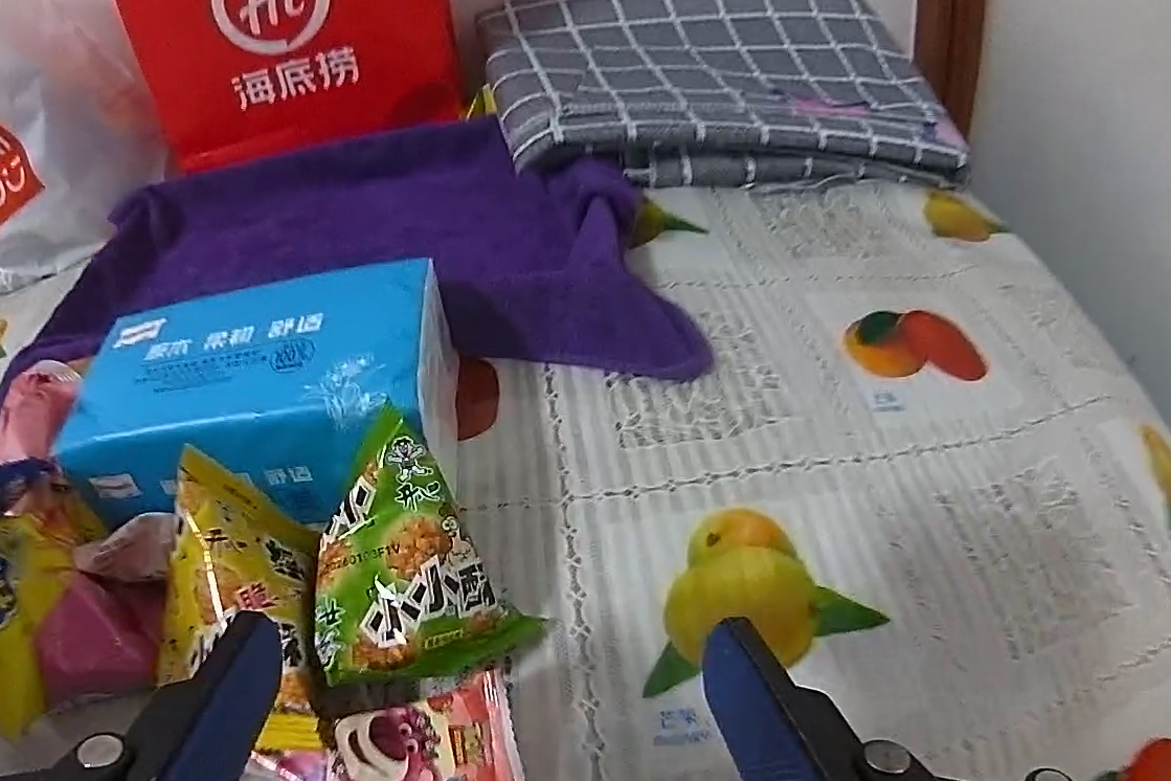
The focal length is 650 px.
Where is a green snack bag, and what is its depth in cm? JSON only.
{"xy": [405, 596], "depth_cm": 17.6}
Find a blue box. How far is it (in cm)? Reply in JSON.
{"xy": [271, 378], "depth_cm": 21.4}
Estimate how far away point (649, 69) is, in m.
0.385
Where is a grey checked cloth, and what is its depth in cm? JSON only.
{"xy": [725, 75], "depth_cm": 38.2}
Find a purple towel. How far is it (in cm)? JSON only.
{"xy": [527, 250], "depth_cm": 34.4}
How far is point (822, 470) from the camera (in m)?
0.226
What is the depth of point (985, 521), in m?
0.196
